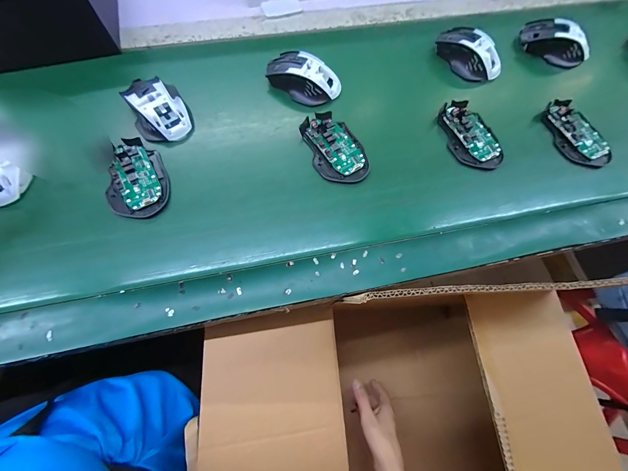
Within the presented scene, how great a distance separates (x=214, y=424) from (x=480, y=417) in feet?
1.61

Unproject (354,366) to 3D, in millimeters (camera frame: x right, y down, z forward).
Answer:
(85, 272, 553)

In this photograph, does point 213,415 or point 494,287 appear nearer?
point 494,287

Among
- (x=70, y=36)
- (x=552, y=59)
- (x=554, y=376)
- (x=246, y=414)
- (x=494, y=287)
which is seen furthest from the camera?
(x=552, y=59)

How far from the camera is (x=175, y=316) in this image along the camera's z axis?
294 millimetres

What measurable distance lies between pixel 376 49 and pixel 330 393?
0.55 m

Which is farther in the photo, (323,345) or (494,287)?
(323,345)

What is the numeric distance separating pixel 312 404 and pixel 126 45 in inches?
25.06

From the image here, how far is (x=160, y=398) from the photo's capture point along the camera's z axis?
1.241 ft

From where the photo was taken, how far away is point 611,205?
0.36 meters

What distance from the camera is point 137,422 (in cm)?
34.5

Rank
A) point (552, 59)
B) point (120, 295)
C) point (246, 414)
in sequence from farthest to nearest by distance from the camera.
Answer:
point (552, 59)
point (246, 414)
point (120, 295)

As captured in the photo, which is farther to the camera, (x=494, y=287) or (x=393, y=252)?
(x=393, y=252)

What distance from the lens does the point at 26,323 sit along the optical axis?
0.29 metres

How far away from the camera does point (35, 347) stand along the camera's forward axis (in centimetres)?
27.8

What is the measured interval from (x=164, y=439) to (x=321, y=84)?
1.744 ft

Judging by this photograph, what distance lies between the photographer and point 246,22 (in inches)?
18.07

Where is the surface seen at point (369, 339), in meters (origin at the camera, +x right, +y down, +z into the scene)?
(0.121, 0.224, 0.573)

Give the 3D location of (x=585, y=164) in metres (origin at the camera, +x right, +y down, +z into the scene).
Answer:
(0.392, -0.103, 0.384)

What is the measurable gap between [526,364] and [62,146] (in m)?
0.80

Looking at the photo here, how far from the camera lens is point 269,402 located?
34.1 centimetres

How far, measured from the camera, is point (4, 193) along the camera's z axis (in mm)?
330

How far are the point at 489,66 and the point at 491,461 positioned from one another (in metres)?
0.68
